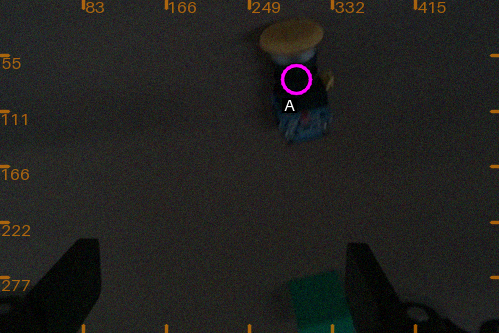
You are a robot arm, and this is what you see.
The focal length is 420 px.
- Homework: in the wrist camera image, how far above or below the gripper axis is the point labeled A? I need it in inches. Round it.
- Up by 3 inches.
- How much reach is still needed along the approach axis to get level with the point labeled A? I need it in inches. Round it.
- About 4 inches.
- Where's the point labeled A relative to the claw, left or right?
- Right.
